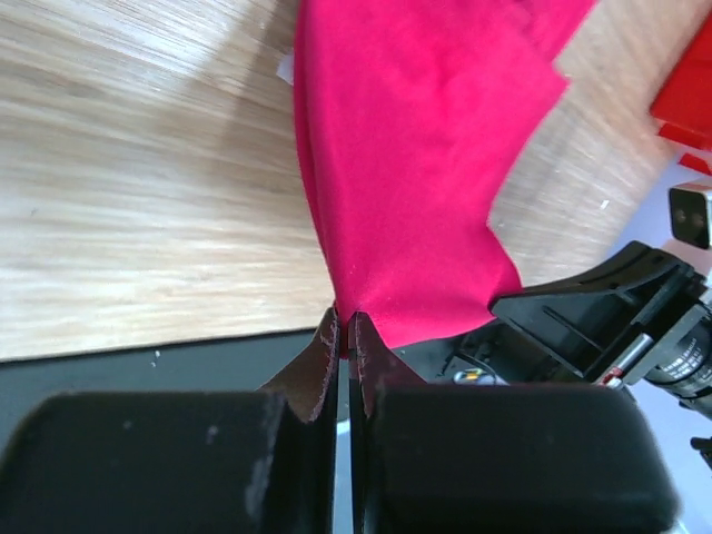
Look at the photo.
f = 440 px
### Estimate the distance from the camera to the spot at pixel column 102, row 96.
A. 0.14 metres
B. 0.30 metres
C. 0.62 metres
A

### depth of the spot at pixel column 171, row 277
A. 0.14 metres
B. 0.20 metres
B

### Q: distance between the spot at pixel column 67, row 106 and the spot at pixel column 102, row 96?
0.01 metres

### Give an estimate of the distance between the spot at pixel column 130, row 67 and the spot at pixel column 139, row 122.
0.02 metres

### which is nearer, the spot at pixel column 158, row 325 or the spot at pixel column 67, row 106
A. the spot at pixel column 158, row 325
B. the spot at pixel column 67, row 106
B

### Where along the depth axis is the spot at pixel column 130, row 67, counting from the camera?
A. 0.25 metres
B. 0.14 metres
B

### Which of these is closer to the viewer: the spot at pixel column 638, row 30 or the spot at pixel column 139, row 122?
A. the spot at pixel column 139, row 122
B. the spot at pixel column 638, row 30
A

